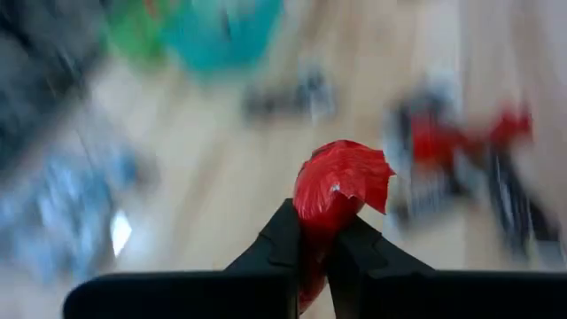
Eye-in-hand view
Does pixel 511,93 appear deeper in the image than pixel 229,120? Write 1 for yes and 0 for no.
0
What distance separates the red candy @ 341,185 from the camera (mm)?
76
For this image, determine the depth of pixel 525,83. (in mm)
244
